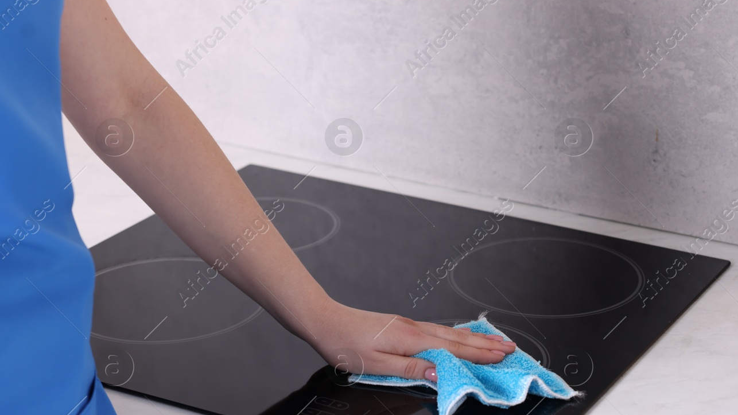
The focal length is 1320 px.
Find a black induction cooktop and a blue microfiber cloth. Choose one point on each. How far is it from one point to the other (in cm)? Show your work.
Black induction cooktop: at (389, 276), depth ≈ 138.0 cm
Blue microfiber cloth: at (482, 377), depth ≈ 114.4 cm
Difference in the image plane ≈ 12.4 cm
Depth difference = 138.0 - 114.4 = 23.6 cm
Straight-line distance = sqrt(difference in the image plane^2 + depth difference^2) = sqrt(12.4^2 + 23.6^2) = 26.7 cm
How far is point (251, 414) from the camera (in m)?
1.116
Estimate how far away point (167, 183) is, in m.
1.130
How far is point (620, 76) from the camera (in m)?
1.437
